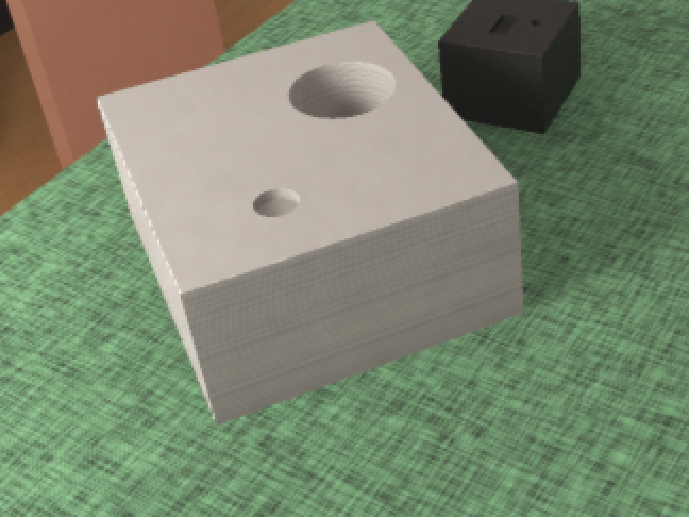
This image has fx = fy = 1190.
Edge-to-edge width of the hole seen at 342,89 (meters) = 0.050
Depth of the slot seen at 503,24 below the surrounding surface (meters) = 0.003
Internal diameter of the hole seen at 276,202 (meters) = 0.019
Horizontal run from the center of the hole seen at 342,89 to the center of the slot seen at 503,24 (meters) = 0.125
